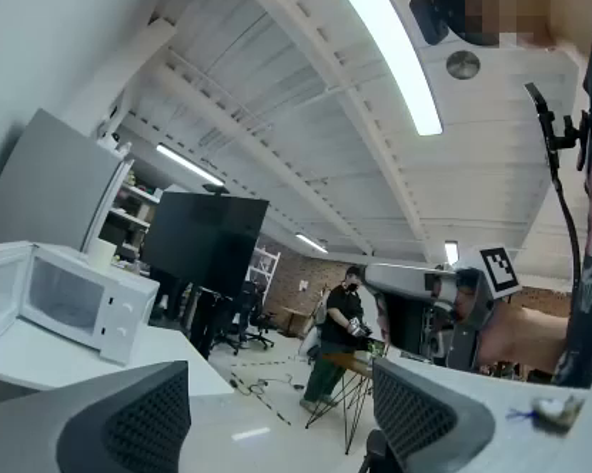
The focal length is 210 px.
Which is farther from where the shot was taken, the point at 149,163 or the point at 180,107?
the point at 149,163

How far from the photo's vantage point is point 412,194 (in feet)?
8.885

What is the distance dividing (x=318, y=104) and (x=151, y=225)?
1.985 metres

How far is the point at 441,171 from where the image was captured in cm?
211.9

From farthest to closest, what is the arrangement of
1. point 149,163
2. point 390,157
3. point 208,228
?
point 149,163 → point 390,157 → point 208,228

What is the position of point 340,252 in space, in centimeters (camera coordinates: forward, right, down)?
(539.8, 113.4, 41.5)

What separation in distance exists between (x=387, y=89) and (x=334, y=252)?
4.224 metres

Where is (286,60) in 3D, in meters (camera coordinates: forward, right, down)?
(1.586, -0.094, -1.526)

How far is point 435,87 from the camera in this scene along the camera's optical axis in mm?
1314

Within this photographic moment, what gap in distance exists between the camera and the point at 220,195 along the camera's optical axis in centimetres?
161.7

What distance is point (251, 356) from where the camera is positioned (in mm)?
2996

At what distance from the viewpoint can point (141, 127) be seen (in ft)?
9.774

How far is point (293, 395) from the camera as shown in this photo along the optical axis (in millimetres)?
2177

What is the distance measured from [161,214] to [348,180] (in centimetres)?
242.1

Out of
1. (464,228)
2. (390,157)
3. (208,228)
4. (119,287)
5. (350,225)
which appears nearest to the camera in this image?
(119,287)

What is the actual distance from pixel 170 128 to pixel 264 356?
4026mm

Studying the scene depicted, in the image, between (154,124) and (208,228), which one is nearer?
(208,228)

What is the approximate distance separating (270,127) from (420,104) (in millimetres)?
1789

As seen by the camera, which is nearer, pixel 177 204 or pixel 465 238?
pixel 177 204

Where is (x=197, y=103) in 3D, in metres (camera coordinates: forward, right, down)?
(2.161, -1.126, -1.545)

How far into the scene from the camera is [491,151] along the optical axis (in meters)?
1.548

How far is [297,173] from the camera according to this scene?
330.2cm

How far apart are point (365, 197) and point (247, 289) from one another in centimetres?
235.8
